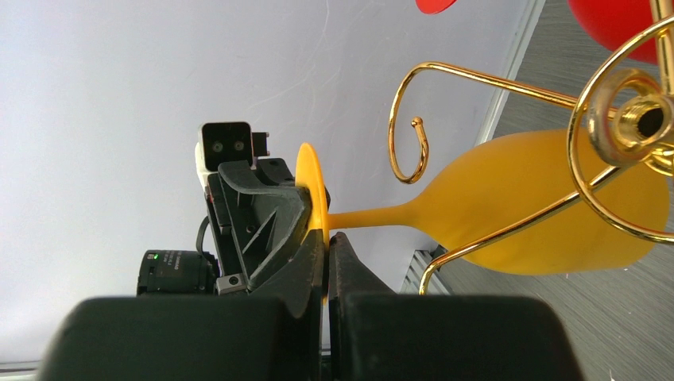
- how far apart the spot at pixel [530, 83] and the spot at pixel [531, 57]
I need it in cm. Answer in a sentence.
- A string stretched from the spot at pixel [530, 83] to the spot at pixel [531, 57] would measure 4.0 cm.
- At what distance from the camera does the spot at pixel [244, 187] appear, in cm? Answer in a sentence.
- The estimated depth of the spot at pixel [244, 187] from the camera is 22.2 cm.
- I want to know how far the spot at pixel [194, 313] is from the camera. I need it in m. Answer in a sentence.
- Seen from the camera, the spot at pixel [194, 313] lies at a depth of 0.032 m.
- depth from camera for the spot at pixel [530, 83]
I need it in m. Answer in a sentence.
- The spot at pixel [530, 83] is at a depth of 0.508 m.
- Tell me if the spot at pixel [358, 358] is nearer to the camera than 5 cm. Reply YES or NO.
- YES
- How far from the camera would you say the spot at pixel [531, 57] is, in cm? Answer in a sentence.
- Along the camera's viewing axis, the spot at pixel [531, 57] is 50.9 cm out.
